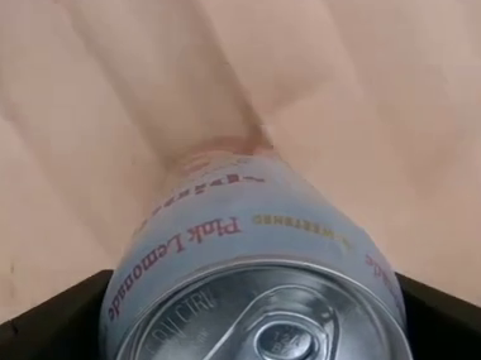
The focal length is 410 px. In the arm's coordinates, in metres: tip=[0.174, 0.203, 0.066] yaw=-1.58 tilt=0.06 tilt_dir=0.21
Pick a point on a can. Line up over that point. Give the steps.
Can: pixel (253, 327)
Where the gripper would land: (250, 283)
Gap right in the picture ≈ -0.002 m
Gap up in the picture ≈ 0.007 m, after correcting for the viewing angle (in raw pixels, the point is below the landing spot)
Picture right, in the arm's axes = (cos(yaw), sin(yaw)) = (cos(-1.58), sin(-1.58)) = (-0.009, -1.000)
Picture up, in the arm's axes = (-sin(yaw), cos(yaw)) = (1.000, -0.009)
Move = gap right · picture right + gap up · picture up = -0.002 · (-0.009, -1.000) + 0.007 · (1.000, -0.009) = (0.007, 0.002) m
New position = tip + move = (0.174, 0.203) + (0.007, 0.002) = (0.181, 0.205) m
Length of the move = √(0.007² + 0.002²) = 0.007 m
Lined up already (within 0.02 m)? 0.007 < 0.02, so yes
